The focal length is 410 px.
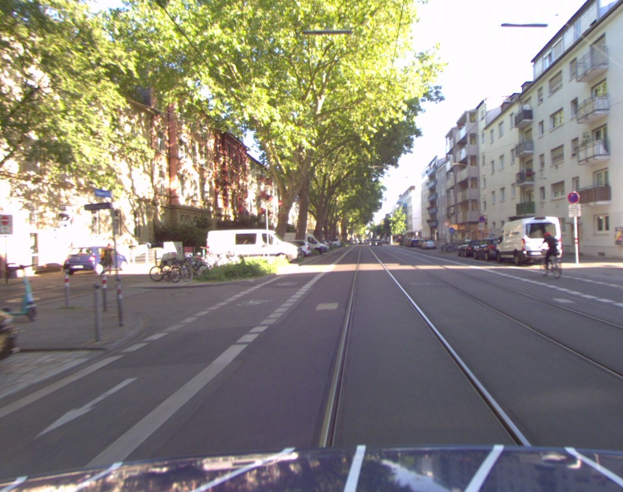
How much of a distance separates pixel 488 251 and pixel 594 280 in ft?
41.2

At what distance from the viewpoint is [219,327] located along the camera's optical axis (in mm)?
8898

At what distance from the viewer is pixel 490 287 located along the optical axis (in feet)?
41.2

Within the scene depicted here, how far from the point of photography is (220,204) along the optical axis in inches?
2033

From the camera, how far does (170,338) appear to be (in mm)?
8211

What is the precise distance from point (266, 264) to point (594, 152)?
66.9 ft

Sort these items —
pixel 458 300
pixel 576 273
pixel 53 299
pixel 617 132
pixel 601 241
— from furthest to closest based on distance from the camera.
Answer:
1. pixel 601 241
2. pixel 617 132
3. pixel 576 273
4. pixel 53 299
5. pixel 458 300

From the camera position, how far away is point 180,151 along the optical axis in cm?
3912

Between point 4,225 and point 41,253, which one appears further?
point 41,253

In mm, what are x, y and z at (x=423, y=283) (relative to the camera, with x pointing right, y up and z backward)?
(4028, -1315, -13875)

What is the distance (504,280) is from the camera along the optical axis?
14.3 m

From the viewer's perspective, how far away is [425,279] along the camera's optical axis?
15.0 meters

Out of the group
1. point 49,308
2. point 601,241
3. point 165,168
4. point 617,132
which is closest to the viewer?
point 49,308

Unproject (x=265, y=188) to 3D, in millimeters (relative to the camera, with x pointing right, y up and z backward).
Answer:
(-7593, 10278, -73985)

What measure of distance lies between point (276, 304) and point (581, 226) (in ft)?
81.8

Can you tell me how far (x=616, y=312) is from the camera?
8.00 meters

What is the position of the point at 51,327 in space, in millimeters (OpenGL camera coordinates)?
(-5541, -1759, -9658)

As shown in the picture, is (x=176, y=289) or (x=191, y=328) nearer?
(x=191, y=328)

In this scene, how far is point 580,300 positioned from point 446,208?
61747 mm

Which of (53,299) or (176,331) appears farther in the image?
(53,299)

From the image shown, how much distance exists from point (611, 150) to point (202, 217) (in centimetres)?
3612

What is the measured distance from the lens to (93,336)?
332 inches

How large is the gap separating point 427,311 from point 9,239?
17.6m
